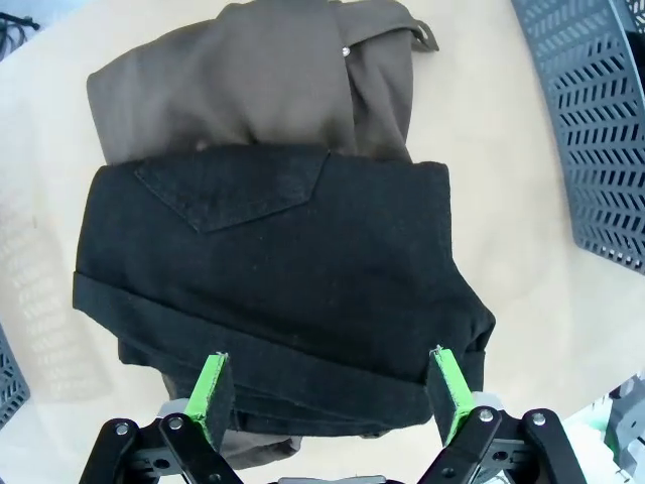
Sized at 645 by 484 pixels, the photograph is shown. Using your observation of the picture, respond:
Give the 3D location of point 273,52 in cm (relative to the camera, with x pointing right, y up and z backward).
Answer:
(-2.8, 11.3, -19.3)

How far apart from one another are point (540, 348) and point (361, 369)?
262 millimetres

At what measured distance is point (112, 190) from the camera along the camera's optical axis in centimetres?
21.4

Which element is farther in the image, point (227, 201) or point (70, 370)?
point (70, 370)

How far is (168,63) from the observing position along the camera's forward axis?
0.196 m

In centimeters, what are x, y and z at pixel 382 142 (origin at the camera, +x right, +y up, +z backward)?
(3.9, 6.5, -22.4)

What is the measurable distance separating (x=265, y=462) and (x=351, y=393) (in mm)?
159

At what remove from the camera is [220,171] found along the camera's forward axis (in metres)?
0.202

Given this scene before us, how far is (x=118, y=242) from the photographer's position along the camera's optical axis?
0.210m

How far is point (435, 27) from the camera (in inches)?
10.44

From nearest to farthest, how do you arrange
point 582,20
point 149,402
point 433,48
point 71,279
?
point 582,20, point 433,48, point 71,279, point 149,402

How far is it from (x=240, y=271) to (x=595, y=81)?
0.290 m

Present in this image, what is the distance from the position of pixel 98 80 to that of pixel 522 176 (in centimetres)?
36.2

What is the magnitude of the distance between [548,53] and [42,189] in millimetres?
480

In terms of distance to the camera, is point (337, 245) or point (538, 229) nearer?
point (337, 245)

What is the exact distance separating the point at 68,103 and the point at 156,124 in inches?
6.01

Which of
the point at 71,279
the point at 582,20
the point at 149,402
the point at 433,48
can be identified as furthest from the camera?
the point at 149,402

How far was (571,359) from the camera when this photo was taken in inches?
13.04

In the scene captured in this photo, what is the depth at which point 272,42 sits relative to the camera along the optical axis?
192 mm

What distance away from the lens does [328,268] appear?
0.192 metres

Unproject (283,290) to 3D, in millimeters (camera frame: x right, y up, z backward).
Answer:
(-20, -25, -192)

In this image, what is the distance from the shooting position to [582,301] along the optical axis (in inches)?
12.54

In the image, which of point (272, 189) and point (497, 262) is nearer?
point (272, 189)
